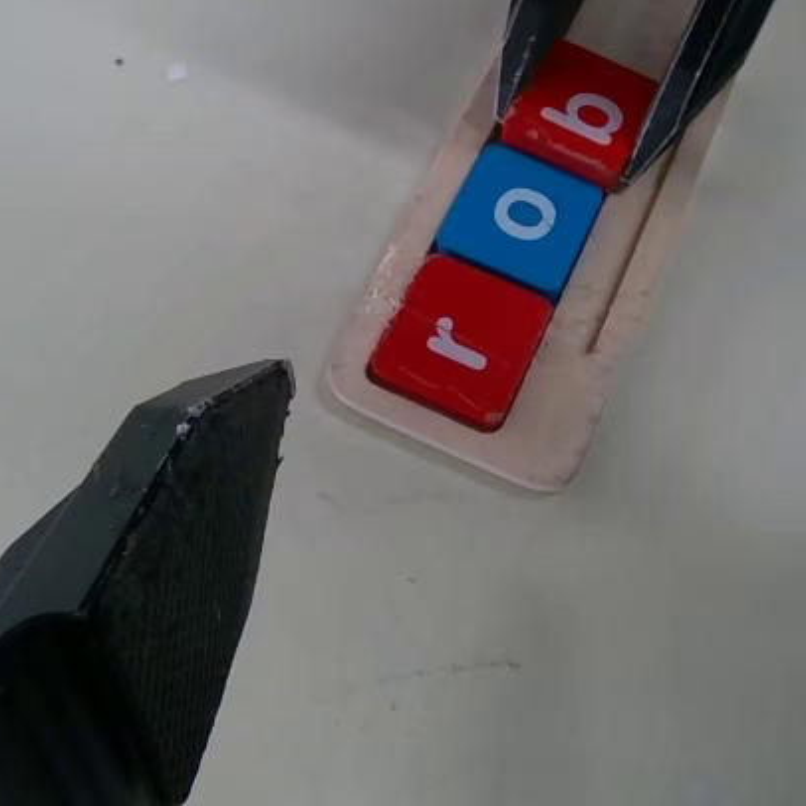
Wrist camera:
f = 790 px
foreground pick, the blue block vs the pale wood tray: blue block
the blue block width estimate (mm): 31
